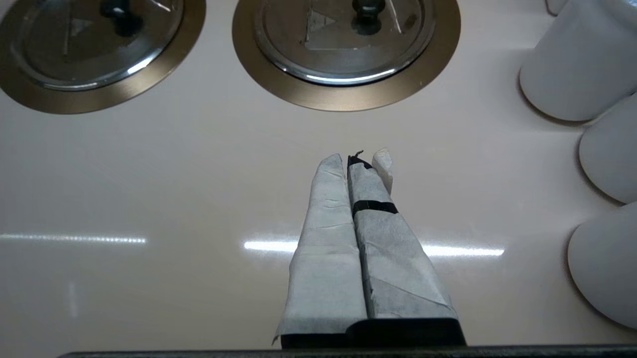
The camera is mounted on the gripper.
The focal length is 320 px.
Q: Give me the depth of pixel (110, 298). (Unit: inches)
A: About 11.9 in
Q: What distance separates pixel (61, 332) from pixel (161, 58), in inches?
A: About 12.6 in
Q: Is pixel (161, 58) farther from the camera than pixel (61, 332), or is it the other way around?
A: Pixel (161, 58)
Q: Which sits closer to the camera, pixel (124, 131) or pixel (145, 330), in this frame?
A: Pixel (145, 330)
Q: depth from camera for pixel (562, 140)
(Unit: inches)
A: About 13.1 in
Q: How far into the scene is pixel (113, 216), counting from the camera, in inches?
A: About 13.0 in
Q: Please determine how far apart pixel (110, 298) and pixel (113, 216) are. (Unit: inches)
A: About 3.2 in
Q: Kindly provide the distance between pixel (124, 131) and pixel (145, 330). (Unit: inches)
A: About 8.7 in
